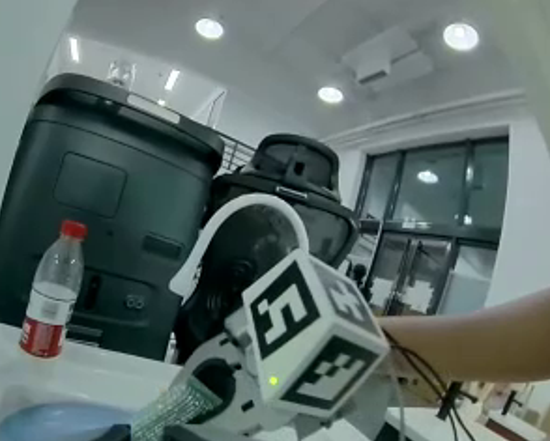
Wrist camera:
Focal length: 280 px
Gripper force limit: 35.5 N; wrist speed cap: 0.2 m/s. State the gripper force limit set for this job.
The gripper force limit is 35.5 N.
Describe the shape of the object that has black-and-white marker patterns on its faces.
It is shaped like a cube.
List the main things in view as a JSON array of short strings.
["plastic bottle", "cube with marker patterns", "large dark case", "curved white band", "person's arm", "ceiling lights", "dark-framed windows", "black cables", "white tabletop"]
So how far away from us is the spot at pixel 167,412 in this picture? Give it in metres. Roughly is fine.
0.2 m
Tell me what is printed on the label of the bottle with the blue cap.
The bottle's cap is red, not blue, and the print on its red and white label is too blurry to read.
